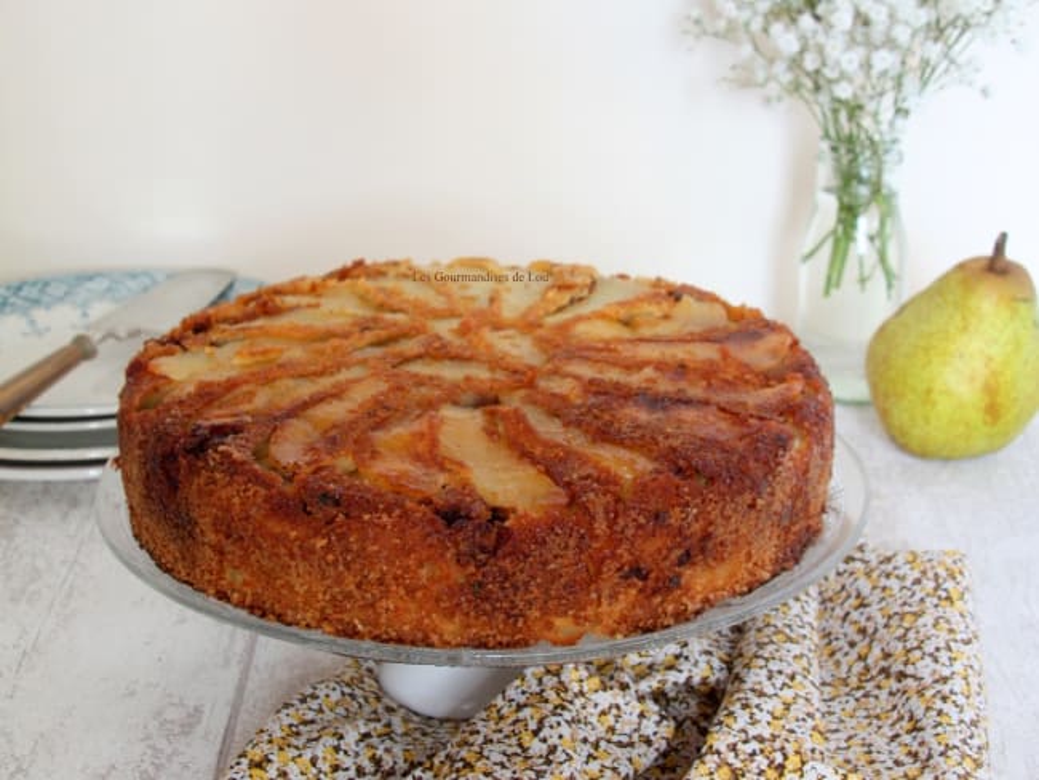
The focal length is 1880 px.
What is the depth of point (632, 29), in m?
0.898
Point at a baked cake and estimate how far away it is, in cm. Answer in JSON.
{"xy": [473, 451], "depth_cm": 60.9}
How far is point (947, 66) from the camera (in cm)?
86.1
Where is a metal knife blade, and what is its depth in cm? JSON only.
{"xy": [162, 304], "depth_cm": 87.5}
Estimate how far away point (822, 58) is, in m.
0.839
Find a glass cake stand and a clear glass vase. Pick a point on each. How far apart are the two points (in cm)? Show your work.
Glass cake stand: at (496, 668), depth ≈ 66.0 cm
Clear glass vase: at (849, 266), depth ≈ 89.8 cm
Offset in the image plane ≈ 22.8 cm
Depth offset = 89.8 − 66.0 = 23.8 cm
Total distance = √(offset in the image plane² + depth offset²) = √(22.8² + 23.8²) = 33.0 cm
